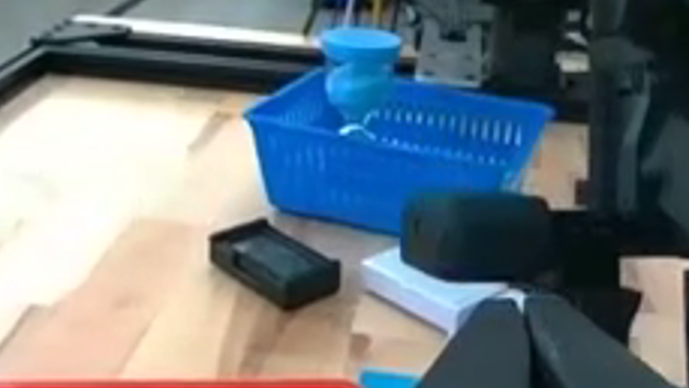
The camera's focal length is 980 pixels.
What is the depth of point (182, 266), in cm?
48.3
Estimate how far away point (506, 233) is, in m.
0.311
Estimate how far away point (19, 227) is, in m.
0.506
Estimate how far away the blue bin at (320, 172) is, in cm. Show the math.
True span: about 14.4 cm
Edge pixels: (253, 133), (518, 177)
Span in the image = sqrt((518 - 253)^2 + (177 - 133)^2) = 269 px
Depth = focal length * true span / span in the image = 980 * 14.4 / 269 = 52.5 cm
